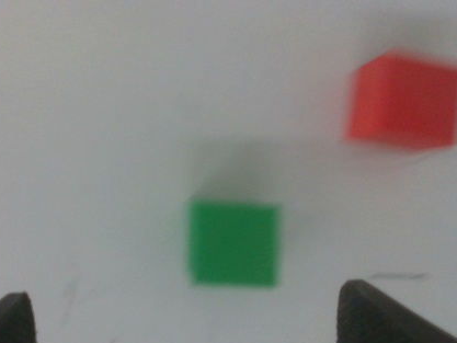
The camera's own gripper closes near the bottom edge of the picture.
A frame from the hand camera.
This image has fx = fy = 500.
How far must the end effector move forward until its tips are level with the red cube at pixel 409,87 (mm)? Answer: Around 179 mm.
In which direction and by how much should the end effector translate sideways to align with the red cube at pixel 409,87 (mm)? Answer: Right: 125 mm.
